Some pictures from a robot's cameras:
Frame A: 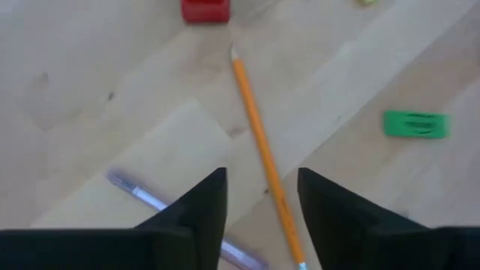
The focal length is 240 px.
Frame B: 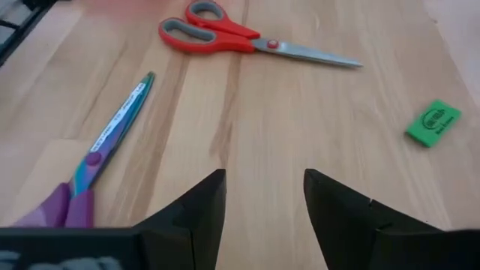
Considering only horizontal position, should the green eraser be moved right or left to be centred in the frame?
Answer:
left
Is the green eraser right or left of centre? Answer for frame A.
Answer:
right
